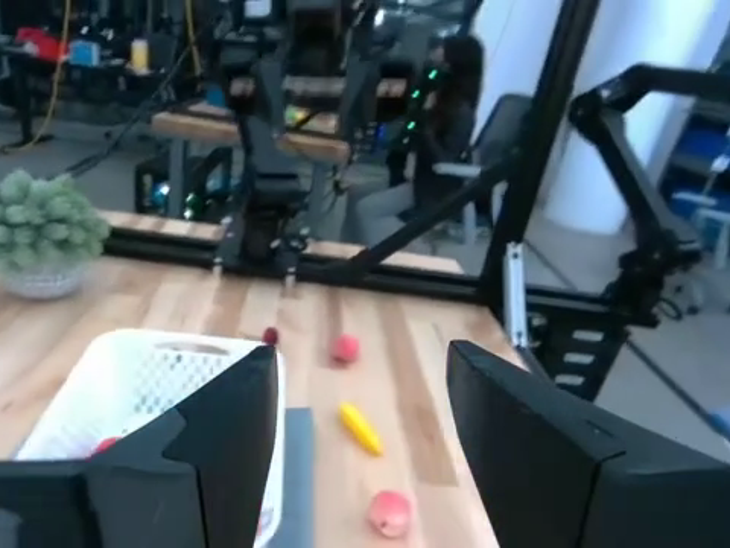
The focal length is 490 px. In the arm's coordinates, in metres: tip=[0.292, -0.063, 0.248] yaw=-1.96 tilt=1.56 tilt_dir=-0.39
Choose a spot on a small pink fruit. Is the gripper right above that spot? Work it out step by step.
Small pink fruit: pixel (390, 512)
Spot straight below the gripper: below the picture
Error right in the picture ≈ 0.086 m
Error up in the picture ≈ 0.180 m
Picture right, in the arm's axes = (cos(yaw), sin(yaw)) = (cos(-1.96), sin(-1.96)) = (-0.379, -0.925)
Picture up, in the arm's axes = (-sin(yaw), cos(yaw)) = (0.925, -0.379)
Move = error right × picture right + error up × picture up = 0.086 × (-0.379, -0.925) + 0.180 × (0.925, -0.379) = (0.134, -0.148) m
New position = tip + move = (0.292, -0.063) + (0.134, -0.148) = (0.426, -0.211) m
Length of the move = √(0.134² + (-0.148)²) = 0.200 m
Lined up (within 0.02 m)? 0.200 ≥ 0.02, so no
